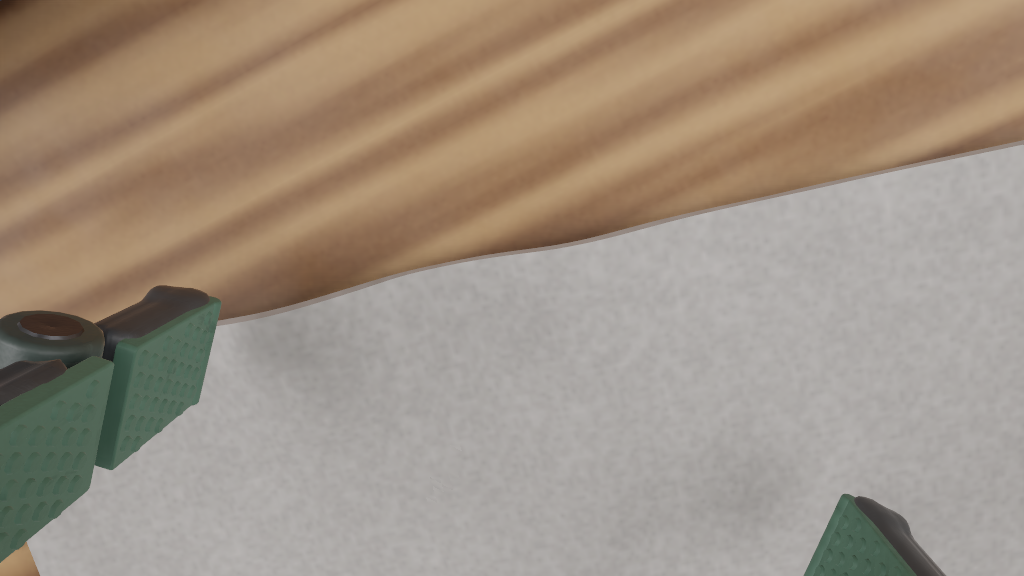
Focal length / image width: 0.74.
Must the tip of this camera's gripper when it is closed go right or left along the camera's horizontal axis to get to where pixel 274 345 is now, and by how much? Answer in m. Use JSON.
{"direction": "left", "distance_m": 0.057}

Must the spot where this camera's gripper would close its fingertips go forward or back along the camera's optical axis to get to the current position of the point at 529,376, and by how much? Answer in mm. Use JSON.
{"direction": "forward", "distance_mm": 20}

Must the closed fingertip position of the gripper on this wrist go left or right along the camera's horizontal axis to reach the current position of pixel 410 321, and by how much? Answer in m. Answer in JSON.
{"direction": "left", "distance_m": 0.026}

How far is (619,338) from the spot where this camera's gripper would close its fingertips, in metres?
0.036

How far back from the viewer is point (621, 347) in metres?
0.183

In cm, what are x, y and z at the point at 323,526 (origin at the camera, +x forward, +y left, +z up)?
(19.9, 4.9, -6.2)

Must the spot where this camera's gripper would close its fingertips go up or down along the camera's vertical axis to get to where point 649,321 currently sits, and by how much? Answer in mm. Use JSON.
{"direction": "up", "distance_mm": 26}

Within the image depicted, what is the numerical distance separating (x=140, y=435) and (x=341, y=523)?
71mm

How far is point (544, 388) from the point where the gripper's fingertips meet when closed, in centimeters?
2.3

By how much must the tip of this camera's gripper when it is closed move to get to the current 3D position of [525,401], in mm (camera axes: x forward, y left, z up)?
(22, -1, 6)

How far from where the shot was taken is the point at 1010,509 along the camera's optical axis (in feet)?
0.629

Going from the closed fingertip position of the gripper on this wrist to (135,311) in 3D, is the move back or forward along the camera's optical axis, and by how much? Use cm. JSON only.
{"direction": "back", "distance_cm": 2.5}

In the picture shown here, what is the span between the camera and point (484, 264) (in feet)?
0.589

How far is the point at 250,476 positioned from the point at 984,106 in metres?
0.196

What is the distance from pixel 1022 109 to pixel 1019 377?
2.47 inches

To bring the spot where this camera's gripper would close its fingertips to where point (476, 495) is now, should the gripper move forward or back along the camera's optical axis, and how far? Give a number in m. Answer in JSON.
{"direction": "forward", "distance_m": 0.029}

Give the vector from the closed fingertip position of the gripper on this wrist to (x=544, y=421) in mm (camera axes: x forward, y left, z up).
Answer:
(23, -6, 1)

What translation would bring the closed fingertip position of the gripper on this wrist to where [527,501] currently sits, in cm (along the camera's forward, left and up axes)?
(2.9, -0.2, -2.0)

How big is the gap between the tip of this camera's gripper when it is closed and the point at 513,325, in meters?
0.030

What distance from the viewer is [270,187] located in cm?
18.2
